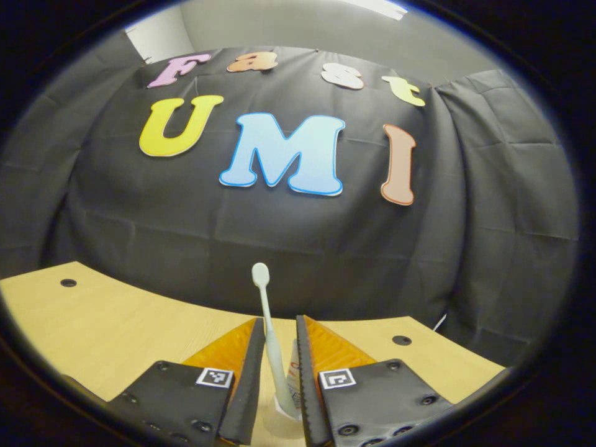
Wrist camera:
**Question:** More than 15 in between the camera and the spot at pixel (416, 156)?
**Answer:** yep

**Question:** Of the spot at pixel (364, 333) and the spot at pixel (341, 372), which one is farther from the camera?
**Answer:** spot at pixel (364, 333)

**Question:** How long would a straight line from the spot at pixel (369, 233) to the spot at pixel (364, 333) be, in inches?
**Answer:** 15.0

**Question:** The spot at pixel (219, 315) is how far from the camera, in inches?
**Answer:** 16.9

